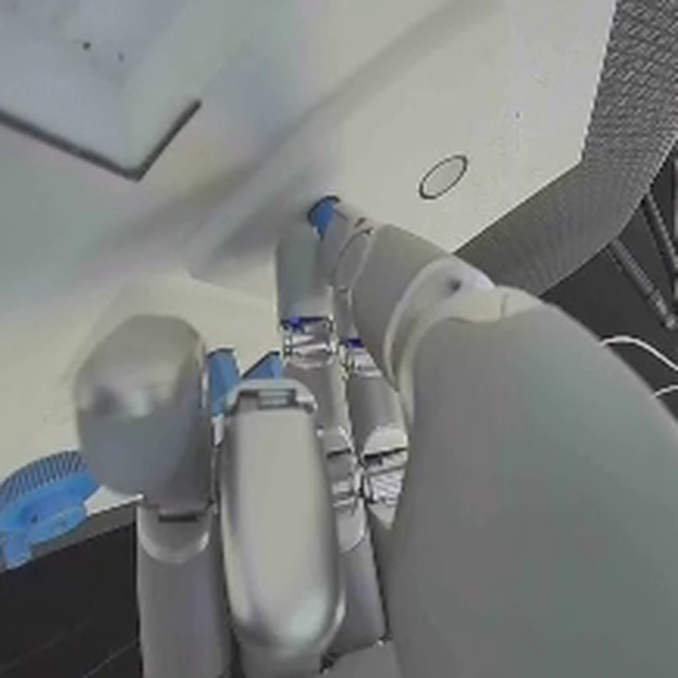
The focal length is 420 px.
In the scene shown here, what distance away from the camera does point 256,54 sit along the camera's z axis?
0.08 metres

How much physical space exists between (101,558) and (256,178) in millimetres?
874

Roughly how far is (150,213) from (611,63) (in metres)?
0.18

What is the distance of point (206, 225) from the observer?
0.400ft

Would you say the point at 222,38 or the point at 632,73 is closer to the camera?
the point at 222,38

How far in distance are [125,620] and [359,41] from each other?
927mm

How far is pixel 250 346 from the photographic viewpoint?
0.20 m

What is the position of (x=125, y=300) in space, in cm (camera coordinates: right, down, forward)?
(-6.8, -1.0, 12.9)

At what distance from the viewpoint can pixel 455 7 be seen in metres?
0.10

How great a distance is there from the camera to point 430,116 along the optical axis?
0.423 ft

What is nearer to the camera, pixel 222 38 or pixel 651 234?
pixel 222 38

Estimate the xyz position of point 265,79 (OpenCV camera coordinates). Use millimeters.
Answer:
(-18, -45, 88)

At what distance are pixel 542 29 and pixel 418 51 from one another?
5.0 cm

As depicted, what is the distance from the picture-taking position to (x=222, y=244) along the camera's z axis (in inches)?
5.21

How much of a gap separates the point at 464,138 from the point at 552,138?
0.07 meters

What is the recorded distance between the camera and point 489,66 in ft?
0.40

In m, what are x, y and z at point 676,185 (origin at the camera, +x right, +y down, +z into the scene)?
(0.520, -0.216, 0.511)

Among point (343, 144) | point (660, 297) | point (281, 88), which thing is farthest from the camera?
point (660, 297)

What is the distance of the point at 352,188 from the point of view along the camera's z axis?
14.1 centimetres

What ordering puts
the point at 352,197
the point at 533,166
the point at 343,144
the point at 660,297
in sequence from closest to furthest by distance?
the point at 343,144 → the point at 352,197 → the point at 533,166 → the point at 660,297

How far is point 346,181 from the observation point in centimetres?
13.6

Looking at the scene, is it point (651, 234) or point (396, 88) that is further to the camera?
point (651, 234)
